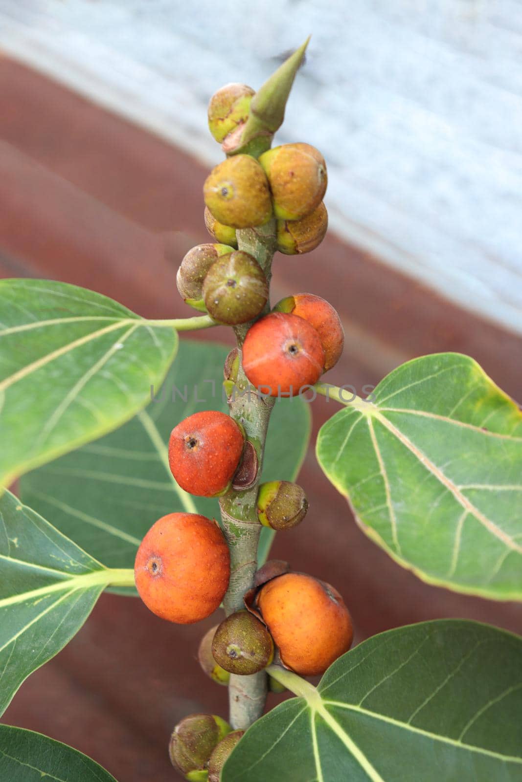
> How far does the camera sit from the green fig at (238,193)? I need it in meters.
about 0.178 m
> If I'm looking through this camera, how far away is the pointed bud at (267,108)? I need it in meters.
about 0.177 m
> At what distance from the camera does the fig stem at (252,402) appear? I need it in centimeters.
about 20.3 cm
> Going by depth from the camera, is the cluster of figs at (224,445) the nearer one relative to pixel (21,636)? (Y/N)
Y
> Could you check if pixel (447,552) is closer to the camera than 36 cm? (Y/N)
Y
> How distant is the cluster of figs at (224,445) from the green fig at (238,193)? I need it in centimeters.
about 4.5 cm
